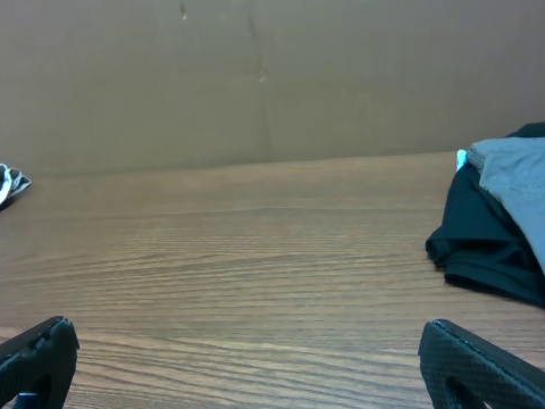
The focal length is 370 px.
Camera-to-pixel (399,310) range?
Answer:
That's 321 mm.
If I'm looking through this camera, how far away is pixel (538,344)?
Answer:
Maybe 281 mm.
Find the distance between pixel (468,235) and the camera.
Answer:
Its depth is about 355 mm.
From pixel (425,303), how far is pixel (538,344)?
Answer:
Looks like 79 mm.
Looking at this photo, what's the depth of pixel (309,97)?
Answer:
Roughly 588 mm.
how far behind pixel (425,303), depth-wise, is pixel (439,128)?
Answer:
266 mm, approximately.
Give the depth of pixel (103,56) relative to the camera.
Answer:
I'd estimate 584 mm.
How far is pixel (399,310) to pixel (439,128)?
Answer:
About 375 mm apart.
